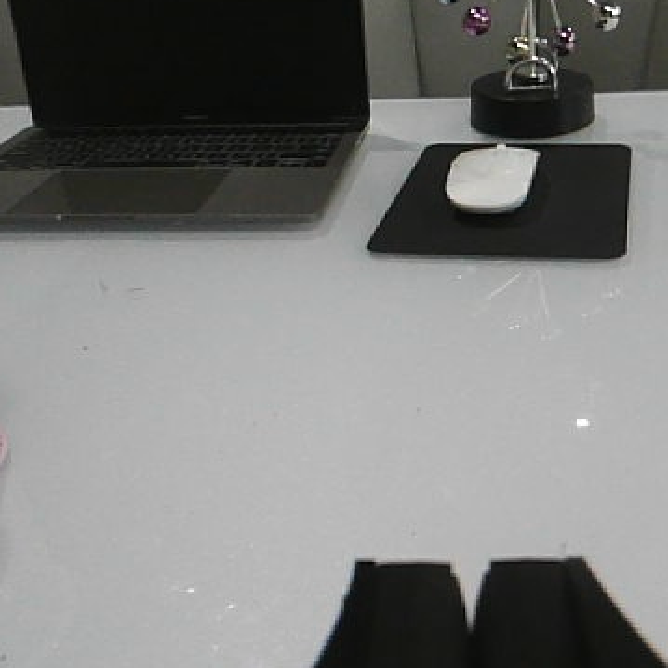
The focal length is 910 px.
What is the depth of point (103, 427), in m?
0.433
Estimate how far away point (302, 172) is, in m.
0.683
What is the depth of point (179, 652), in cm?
31.5
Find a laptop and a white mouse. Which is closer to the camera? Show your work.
Laptop: at (198, 95), depth ≈ 79.1 cm
White mouse: at (488, 181), depth ≈ 61.7 cm
Comparison: 61.7 < 79.1
Answer: white mouse
